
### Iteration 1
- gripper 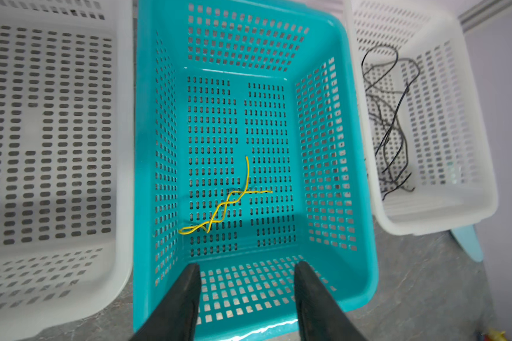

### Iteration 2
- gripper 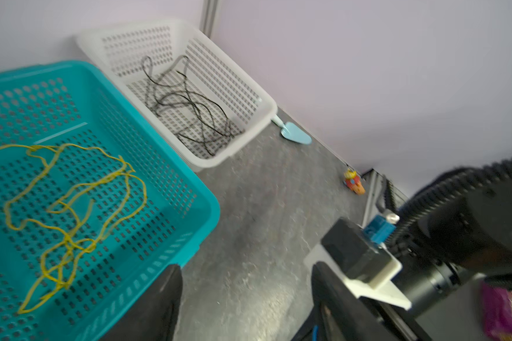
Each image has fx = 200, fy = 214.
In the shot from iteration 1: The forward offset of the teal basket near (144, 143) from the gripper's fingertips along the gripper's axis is 11.2 centimetres.
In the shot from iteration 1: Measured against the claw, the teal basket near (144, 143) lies left.
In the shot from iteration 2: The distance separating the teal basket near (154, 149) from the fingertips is 27.2 centimetres.
